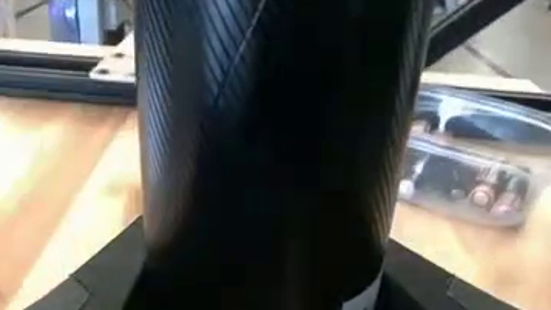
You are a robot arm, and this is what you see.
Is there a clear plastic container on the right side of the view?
Yes, a clear plastic container with small items inside is on the right.
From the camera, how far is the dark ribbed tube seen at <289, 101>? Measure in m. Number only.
0.059
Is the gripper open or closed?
The gripper looks open, with its dark parts spread to either side of the big black object.
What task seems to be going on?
The robot seems to be gripping or approaching a large dark object over a wooden table, though the exact task isn't clear.
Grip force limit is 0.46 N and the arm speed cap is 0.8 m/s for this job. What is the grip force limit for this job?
The grip force limit is 0.46 N.
